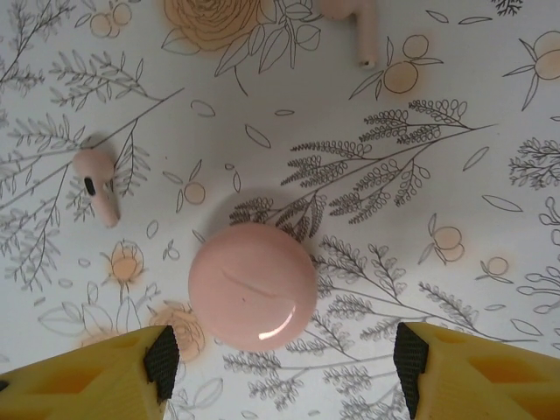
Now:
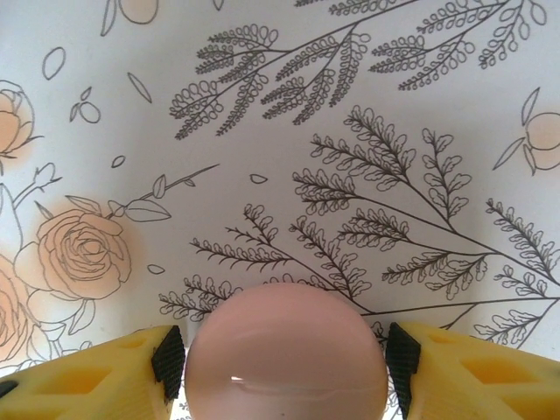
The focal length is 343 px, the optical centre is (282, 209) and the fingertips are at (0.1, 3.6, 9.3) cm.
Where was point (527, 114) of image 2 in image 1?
[432, 229]
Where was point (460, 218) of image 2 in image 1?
[403, 295]
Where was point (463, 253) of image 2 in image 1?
[410, 317]
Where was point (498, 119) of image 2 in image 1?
[414, 233]
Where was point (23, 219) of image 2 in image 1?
[140, 316]
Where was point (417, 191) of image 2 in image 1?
[372, 281]
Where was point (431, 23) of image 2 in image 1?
[361, 184]
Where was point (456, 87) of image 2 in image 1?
[383, 218]
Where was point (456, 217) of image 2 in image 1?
[400, 295]
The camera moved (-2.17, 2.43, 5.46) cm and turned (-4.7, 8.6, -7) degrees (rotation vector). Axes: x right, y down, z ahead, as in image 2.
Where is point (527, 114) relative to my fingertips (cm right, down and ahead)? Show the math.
Same point in image 1: (432, 229)
Lens distortion: small
Corrected for the turn = (432, 229) rotated by (4.7, -8.6, 7) degrees = (372, 215)
Disparity in x = 372 − 527 = -155 px
Pixels from centre = 372 − 282 = 90 px
Depth = (focal length × move right − pixels from centre × move ahead) / disparity = (343 × (-2.17) − 90 × 5.46) / (-155) = (-744.31 − 491.4) / (-155) = -1235.71 / (-155) = 8.0 cm
Right of the camera = (x − centre x) × depth / focal length = (527 − 282) × 8.0 / 343 = 5.7 cm
Down from the camera = (y − centre y) × depth / focal length = (114 − 209) × 8.0 / 343 = -2.2 cm
From the fingertips = (right, down, depth) − fingertips = (5.7, -2.2, 8.0) − (0.1, 3.6, 9.3) = (5.6, -5.8, -1.3) cm
Is that point where the fingertips would close? no
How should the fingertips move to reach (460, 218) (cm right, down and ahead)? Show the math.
Same point in image 1: (403, 295)
Lens distortion: small
Corrected for the turn = (403, 295) rotated by (4.7, -8.6, 7) degrees = (337, 273)
Disparity in x = 337 − 460 = -123 px
Pixels from centre = 337 − 282 = 55 px
Depth = (focal length × move right − pixels from centre × move ahead) / disparity = (343 × (-2.17) − 55 × 5.46) / (-123) = (-744.31 − 300.3) / (-123) = -1044.61 / (-123) = 8.5 cm
Right of the camera = (x − centre x) × depth / focal length = (460 − 282) × 8.5 / 343 = 4.4 cm
Down from the camera = (y − centre y) × depth / focal length = (218 − 209) × 8.5 / 343 = 0.2 cm
From the fingertips = (right, down, depth) − fingertips = (4.4, 0.2, 8.5) − (0.1, 3.6, 9.3) = (4.3, -3.4, -0.8) cm
Is that point where the fingertips would close? no
